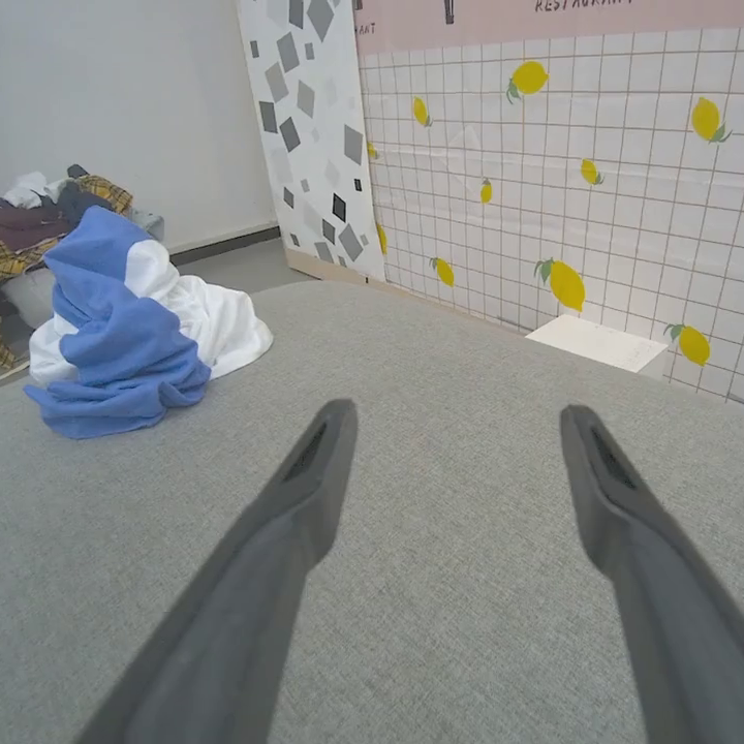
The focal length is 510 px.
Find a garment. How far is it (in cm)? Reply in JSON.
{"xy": [152, 332], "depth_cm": 36.9}
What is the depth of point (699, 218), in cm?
78.8
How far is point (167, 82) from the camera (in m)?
1.729
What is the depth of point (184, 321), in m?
0.423
